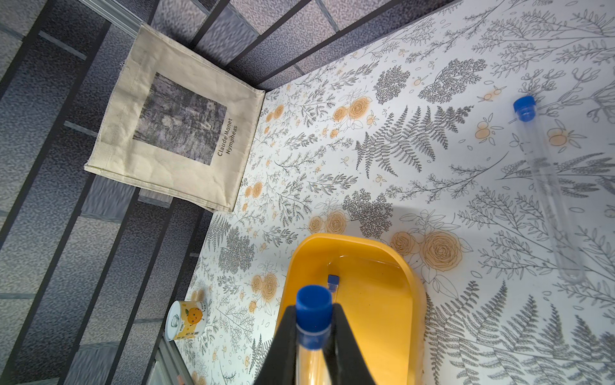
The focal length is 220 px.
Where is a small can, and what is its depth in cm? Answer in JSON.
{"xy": [186, 317], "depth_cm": 47.3}
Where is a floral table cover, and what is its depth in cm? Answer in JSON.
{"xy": [387, 151], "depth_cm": 31.4}
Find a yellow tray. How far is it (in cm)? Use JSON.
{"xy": [381, 298], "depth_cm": 25.6}
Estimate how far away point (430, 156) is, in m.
0.271
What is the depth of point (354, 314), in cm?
27.2
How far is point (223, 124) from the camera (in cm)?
58.2
